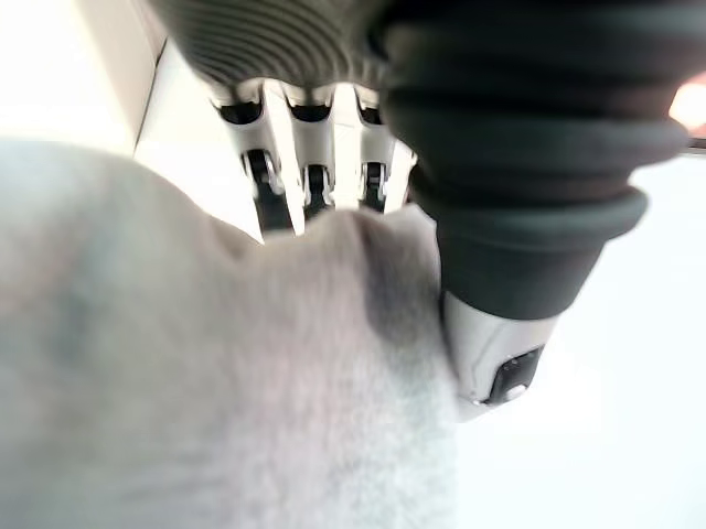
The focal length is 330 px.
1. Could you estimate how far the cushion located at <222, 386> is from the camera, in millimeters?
Close to 79mm.
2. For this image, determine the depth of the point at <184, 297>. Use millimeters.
It's roughly 78mm from the lens.
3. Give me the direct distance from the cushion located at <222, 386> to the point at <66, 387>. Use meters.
It comes to 0.028m.
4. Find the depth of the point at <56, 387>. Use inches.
The camera is 2.4in from the point at <56, 387>.
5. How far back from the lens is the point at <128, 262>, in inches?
2.9in from the camera.
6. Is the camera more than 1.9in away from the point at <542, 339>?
Yep.
